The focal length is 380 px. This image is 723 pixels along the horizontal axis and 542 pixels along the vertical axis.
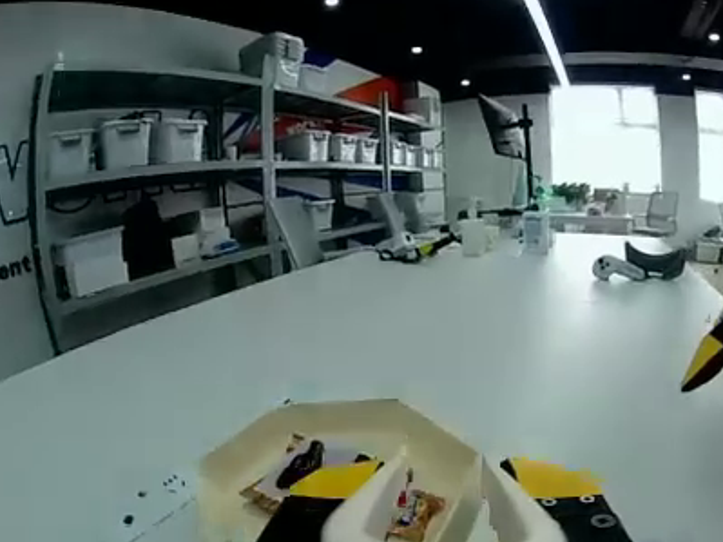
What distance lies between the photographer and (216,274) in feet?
8.860

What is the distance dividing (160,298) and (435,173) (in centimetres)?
347.3

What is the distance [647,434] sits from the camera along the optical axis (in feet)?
0.800

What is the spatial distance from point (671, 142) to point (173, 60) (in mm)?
5834

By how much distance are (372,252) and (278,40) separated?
188.7 centimetres

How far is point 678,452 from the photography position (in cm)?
20.8

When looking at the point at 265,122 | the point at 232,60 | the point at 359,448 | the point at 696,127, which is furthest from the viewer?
the point at 696,127

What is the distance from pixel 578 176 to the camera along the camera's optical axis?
4634mm

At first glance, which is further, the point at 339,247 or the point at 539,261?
the point at 339,247

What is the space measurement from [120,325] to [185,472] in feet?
7.675

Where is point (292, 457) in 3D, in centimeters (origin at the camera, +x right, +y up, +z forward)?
(-5.7, -13.6, 25.9)

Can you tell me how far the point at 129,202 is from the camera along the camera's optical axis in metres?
2.164

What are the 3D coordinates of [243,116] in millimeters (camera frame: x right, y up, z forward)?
(-966, 1190, 2741)

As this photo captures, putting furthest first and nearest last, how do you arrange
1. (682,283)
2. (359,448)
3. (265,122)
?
(265,122) > (682,283) > (359,448)

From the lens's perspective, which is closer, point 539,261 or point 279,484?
point 279,484

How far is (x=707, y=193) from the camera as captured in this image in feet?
11.637

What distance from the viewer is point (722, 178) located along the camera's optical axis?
3376 mm

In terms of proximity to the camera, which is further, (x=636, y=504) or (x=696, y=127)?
(x=696, y=127)

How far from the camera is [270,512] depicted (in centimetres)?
22.7

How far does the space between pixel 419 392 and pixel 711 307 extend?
0.596 m

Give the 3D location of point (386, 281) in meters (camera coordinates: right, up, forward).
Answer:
(0.062, -0.027, 0.940)

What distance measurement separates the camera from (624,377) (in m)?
0.346

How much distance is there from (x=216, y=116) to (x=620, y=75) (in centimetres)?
514.6
